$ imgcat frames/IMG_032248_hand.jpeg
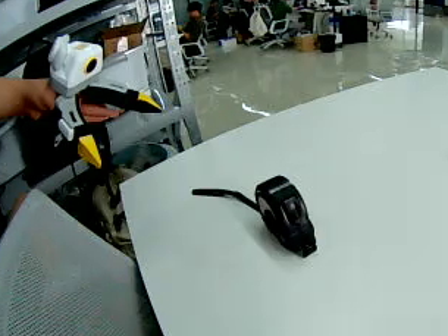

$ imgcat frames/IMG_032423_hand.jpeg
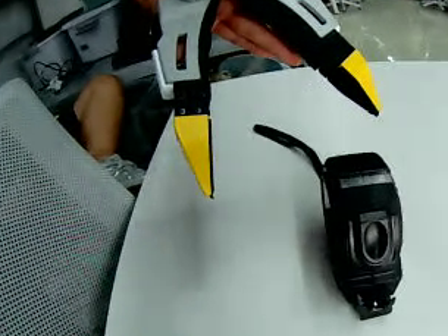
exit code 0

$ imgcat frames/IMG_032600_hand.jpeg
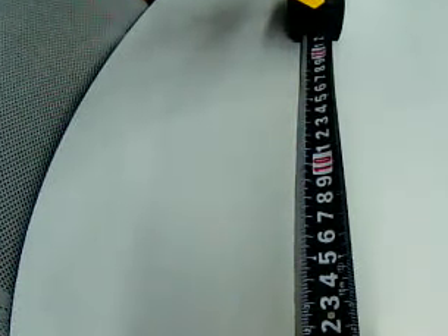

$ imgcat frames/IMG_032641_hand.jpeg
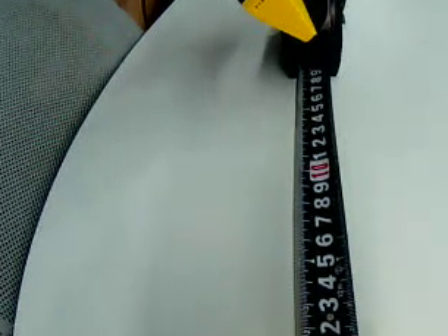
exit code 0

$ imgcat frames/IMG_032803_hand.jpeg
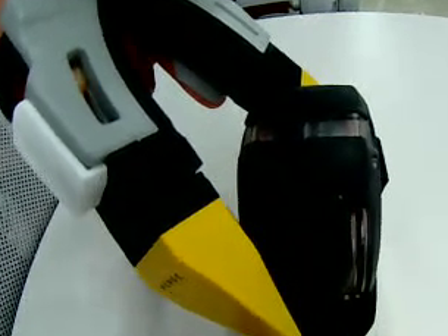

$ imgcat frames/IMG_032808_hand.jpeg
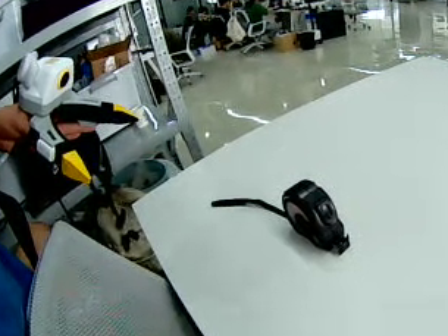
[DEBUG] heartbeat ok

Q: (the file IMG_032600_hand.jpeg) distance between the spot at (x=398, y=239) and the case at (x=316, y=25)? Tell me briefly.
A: roughly 0.17 metres
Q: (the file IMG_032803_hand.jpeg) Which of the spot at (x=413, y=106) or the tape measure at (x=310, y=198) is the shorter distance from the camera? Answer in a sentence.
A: The tape measure at (x=310, y=198) is closer.
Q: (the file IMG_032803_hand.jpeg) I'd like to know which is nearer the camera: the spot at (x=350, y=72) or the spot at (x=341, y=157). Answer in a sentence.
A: The nearer one is the spot at (x=341, y=157).
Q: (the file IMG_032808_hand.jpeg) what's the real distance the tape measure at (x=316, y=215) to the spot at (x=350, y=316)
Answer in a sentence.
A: My estimate is 0.14 metres.
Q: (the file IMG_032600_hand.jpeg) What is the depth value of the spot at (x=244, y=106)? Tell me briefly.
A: 0.21 metres, roughly.
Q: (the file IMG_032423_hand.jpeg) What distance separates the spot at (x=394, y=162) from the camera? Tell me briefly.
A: 0.29 metres from the camera.
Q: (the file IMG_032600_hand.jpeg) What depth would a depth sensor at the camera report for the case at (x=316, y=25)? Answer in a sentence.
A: I'd estimate 0.21 metres.
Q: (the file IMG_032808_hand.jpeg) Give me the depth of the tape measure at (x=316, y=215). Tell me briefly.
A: Around 0.39 metres.
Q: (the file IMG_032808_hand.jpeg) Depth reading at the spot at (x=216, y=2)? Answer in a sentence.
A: I'd say 6.09 metres.
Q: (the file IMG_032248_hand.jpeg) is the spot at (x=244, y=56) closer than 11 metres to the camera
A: Yes.
